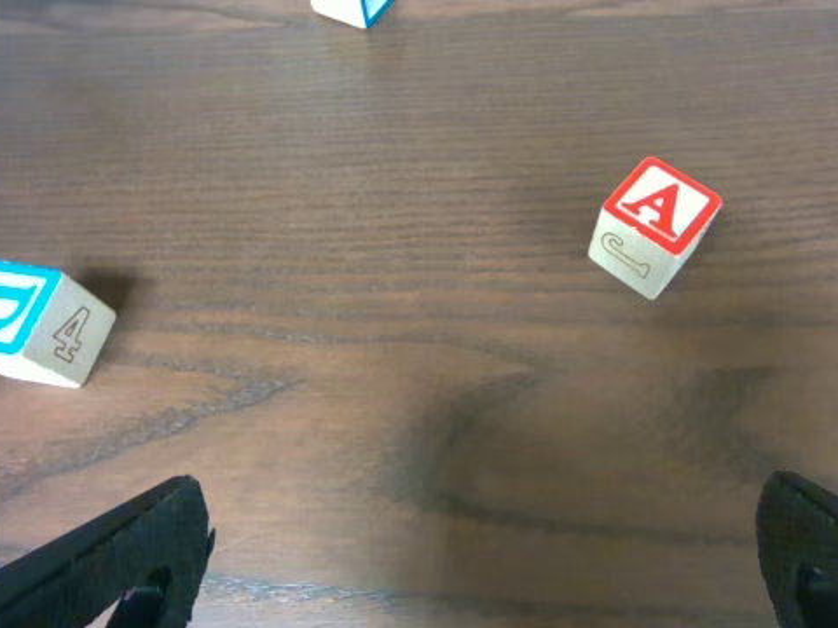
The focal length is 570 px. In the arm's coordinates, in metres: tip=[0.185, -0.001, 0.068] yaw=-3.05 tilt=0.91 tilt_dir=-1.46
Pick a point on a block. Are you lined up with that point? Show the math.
Block: pixel (27, 323)
Where the gripper would land if it went straight down: (479, 557)
Offset right in the image ≈ -0.136 m
Offset up in the image ≈ 0.060 m
Image right, in the arm's axes = (cos(yaw), sin(yaw)) = (cos(-3.05), sin(-3.05)) = (-0.996, -0.091)
Image up, in the arm's axes = (-sin(yaw), cos(yaw)) = (0.091, -0.996)
Move = offset right × image right + offset up × image up = -0.136 × (-0.996, -0.091) + 0.060 × (0.091, -0.996) = (0.141, -0.047) m
New position = tip + move = (0.185, -0.001) + (0.141, -0.047) = (0.326, -0.048) m
Length of the move = √(0.141² + (-0.047)²) = 0.149 m
Lined up (within 0.02 m)? 0.149 ≥ 0.02, so no
